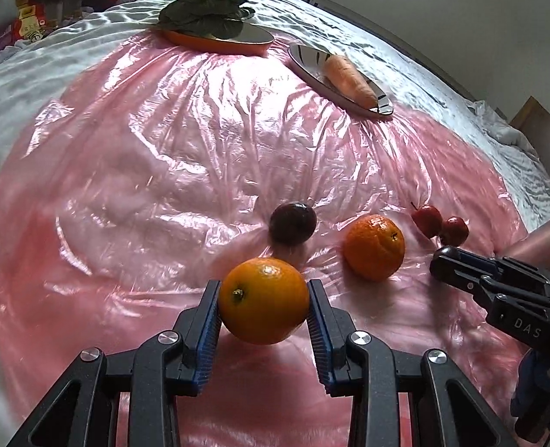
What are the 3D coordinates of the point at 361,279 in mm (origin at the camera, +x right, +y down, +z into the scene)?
(60, 39, 175)

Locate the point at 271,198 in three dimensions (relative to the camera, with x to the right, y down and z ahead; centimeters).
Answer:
(-0.2, -1.6, 17.3)

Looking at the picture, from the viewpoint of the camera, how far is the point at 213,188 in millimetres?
155

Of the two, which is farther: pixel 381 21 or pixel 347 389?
pixel 381 21

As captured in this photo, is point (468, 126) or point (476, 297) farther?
point (468, 126)

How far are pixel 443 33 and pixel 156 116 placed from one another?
215.7 cm

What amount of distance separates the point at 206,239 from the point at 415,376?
0.115 meters

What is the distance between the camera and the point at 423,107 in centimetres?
49.6

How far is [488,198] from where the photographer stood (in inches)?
14.55

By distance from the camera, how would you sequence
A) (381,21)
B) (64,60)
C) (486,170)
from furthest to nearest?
(381,21)
(486,170)
(64,60)

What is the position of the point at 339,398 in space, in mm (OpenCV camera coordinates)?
(33, 87, 109)

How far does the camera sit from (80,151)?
4.96 inches

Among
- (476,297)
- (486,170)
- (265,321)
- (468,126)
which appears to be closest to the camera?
(265,321)

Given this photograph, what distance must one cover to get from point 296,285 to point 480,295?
14.0cm

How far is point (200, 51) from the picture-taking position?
26.1 centimetres

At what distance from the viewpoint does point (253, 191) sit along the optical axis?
168 mm

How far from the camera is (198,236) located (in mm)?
136

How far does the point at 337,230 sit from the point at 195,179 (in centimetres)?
10.3

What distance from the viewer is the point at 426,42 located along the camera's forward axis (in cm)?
137.5

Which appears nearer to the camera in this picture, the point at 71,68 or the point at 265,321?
the point at 265,321

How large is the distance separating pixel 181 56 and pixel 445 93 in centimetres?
127.8

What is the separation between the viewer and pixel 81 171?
0.396ft
